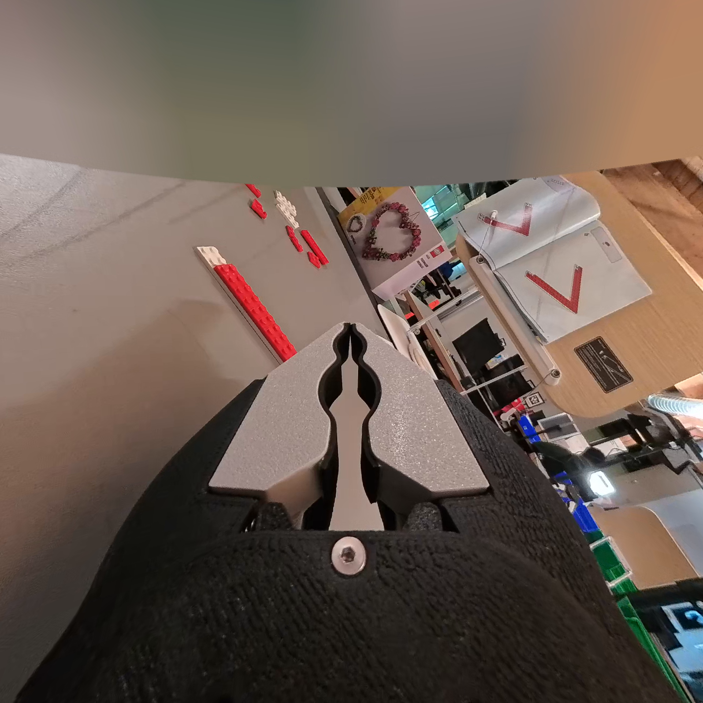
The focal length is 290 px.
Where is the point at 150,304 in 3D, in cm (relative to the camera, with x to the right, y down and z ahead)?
(-9.6, -2.2, 14.1)

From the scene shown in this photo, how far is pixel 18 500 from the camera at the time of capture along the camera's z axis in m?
0.078

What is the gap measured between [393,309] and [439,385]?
1.665 feet

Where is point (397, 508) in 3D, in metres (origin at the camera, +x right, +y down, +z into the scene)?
(0.012, 0.040, 0.075)

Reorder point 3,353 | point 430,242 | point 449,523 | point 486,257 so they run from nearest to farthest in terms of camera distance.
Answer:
point 449,523, point 3,353, point 486,257, point 430,242

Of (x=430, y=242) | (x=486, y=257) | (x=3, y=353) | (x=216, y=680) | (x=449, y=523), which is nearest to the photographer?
(x=216, y=680)

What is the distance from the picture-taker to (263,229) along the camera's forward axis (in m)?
0.283

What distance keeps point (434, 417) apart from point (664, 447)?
67.08 inches

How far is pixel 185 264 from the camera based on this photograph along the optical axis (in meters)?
0.173

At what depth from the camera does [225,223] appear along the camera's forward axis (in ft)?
0.760

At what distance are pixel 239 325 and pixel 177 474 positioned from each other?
0.129 metres

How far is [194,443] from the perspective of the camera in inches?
2.95

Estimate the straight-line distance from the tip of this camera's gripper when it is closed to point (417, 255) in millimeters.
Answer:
369

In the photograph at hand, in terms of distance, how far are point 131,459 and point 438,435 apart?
0.104 meters

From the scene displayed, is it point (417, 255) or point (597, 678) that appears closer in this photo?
point (597, 678)

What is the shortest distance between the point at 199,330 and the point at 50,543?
0.100 meters

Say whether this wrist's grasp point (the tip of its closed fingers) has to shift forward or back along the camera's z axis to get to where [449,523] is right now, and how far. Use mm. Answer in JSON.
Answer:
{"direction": "back", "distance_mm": 94}

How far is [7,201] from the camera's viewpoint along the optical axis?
11.2 cm

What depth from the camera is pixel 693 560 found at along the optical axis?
4.871 metres

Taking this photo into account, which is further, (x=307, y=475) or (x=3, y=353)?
(x=3, y=353)

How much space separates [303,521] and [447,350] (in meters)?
1.806

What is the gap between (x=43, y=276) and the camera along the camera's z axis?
109 mm

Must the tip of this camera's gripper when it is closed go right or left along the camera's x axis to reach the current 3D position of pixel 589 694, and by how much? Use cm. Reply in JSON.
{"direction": "right", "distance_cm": 3.0}

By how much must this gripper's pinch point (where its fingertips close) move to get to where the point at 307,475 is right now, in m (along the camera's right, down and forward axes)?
(-0.010, 0.042, -0.085)

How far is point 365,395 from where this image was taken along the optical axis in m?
0.110

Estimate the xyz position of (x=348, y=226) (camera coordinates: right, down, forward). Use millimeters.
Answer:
(-6, -239, 563)

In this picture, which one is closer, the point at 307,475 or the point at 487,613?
the point at 487,613
